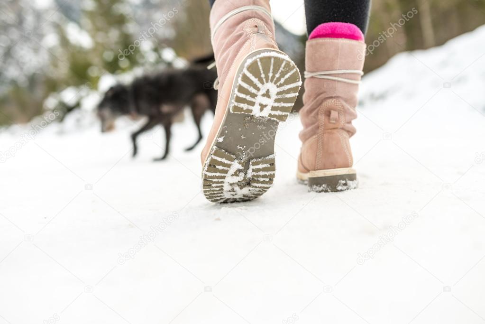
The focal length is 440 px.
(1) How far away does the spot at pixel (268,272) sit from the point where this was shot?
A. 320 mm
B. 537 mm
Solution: B. 537 mm
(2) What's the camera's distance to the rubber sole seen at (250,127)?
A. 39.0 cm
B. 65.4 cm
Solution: B. 65.4 cm
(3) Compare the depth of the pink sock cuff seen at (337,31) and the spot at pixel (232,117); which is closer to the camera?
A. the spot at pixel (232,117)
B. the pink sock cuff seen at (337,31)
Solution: A. the spot at pixel (232,117)
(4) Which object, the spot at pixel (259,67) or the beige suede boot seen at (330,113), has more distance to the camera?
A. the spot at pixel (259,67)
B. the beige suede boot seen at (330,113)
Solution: B. the beige suede boot seen at (330,113)
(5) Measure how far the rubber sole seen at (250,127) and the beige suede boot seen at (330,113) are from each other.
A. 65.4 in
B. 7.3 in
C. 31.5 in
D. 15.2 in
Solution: B. 7.3 in
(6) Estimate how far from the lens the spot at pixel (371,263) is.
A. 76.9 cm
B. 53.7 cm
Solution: B. 53.7 cm
